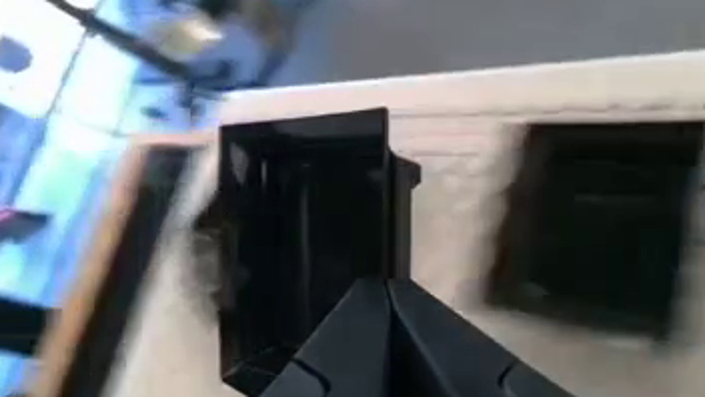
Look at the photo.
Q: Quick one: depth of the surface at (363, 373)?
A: 0.072 meters.
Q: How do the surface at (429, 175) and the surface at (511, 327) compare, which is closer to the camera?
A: Pretty sure it's the surface at (511, 327).
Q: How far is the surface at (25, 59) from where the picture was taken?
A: 3.176 meters.
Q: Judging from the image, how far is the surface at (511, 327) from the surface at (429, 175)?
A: My estimate is 0.070 meters.
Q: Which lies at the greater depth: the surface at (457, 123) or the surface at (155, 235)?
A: Farther: the surface at (155, 235)
